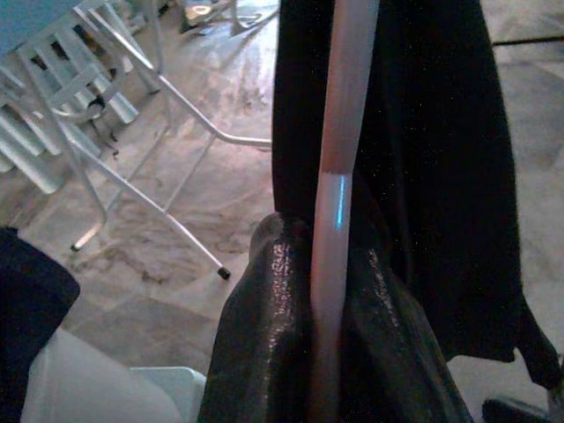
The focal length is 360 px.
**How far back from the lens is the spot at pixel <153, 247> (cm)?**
That's 111 cm.

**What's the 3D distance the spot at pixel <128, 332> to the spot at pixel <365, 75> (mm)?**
approx 1049 mm

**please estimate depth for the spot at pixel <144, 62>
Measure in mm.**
About 1009 mm.

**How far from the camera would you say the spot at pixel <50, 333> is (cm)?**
Estimated at 28 cm.

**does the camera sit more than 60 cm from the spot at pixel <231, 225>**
yes

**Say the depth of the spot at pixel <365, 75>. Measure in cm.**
It's 6 cm away.

